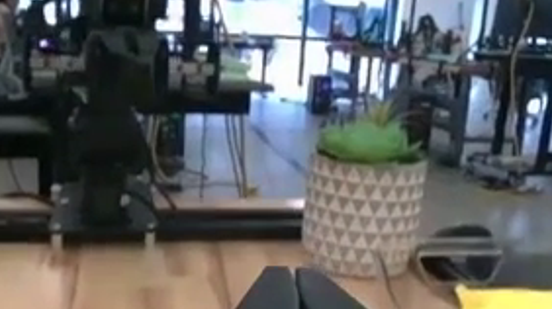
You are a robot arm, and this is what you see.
### distance the spot at pixel (216, 231) and the spot at pixel (372, 165)
[cm]
22.0

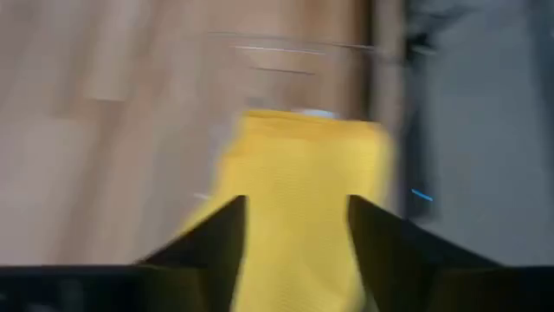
### distance the spot at pixel (239, 139) and the spot at pixel (28, 258)
[cm]
23.8

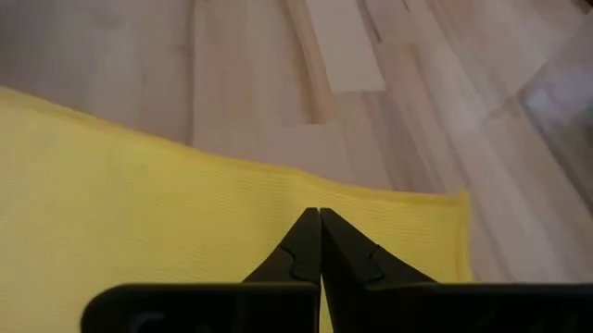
### distance the spot at pixel (408, 157) and the spot at pixel (67, 152)
[cm]
19.9

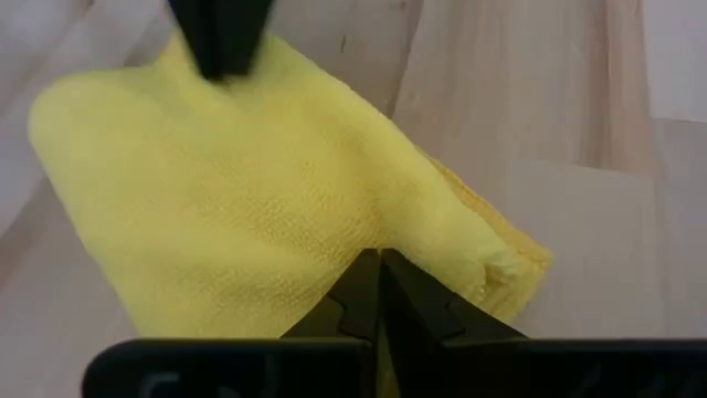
### distance the spot at pixel (37, 322) and the spot at pixel (74, 372)
[cm]
2.5

